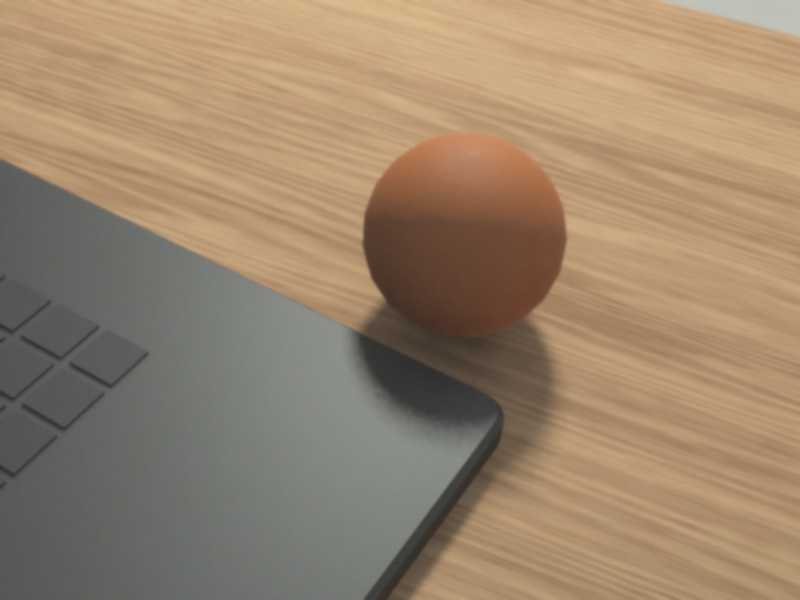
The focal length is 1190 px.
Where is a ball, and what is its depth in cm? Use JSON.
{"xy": [464, 235], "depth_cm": 33.4}
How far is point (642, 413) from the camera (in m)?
0.359
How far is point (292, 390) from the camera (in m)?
0.342
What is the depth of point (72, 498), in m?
0.310
